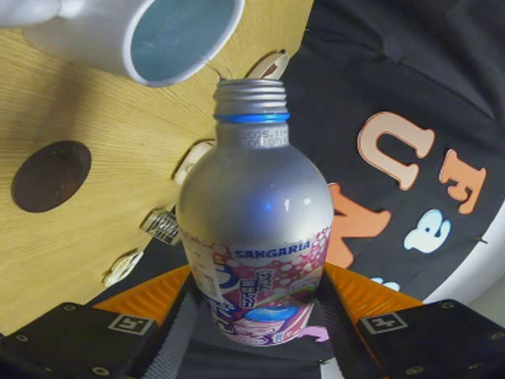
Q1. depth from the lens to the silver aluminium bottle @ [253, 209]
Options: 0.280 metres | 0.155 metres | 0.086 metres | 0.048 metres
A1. 0.086 metres

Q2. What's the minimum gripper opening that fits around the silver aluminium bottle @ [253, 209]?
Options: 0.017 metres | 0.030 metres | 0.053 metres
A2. 0.053 metres

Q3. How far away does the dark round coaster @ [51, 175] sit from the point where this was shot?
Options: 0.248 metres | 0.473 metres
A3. 0.248 metres

